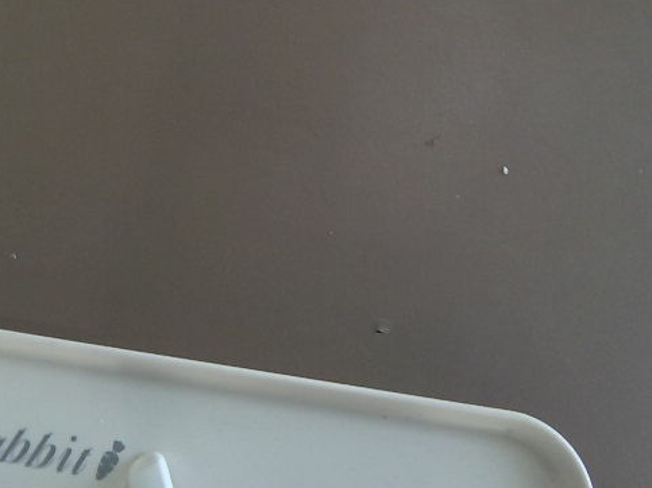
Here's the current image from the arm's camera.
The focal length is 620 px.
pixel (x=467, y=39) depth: 0.32m
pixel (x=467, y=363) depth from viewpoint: 0.28m
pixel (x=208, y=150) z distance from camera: 0.30m
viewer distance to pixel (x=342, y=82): 0.31m
